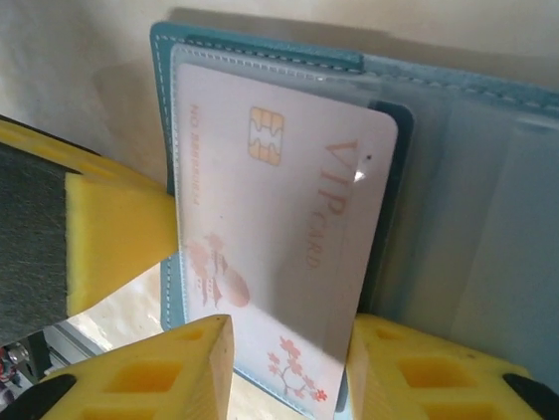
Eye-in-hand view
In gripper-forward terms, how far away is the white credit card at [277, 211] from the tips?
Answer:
About 1.0 centimetres.
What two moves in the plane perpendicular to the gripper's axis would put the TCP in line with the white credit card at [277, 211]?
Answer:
Left 0.3 centimetres; up 2.8 centimetres.
